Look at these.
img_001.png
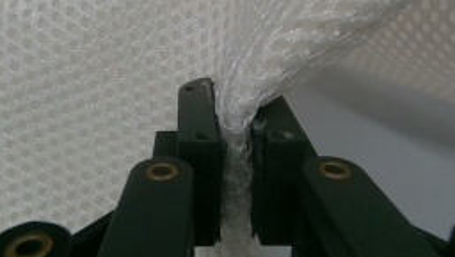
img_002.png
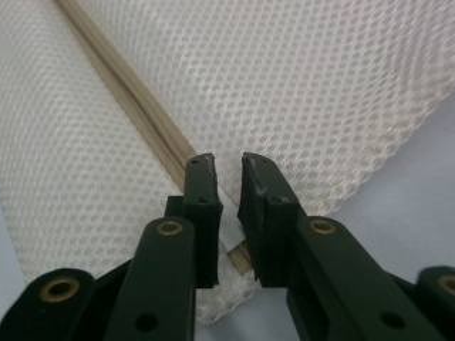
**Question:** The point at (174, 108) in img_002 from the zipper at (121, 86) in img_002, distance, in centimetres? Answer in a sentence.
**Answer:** The point at (174, 108) in img_002 and the zipper at (121, 86) in img_002 are 3.6 cm apart.

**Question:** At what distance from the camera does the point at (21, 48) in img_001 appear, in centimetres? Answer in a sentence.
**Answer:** From where the picture was taken, the point at (21, 48) in img_001 is about 14.8 cm away.

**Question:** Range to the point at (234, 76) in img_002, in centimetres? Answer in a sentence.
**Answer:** Along the camera's viewing axis, the point at (234, 76) in img_002 is 12.4 cm out.

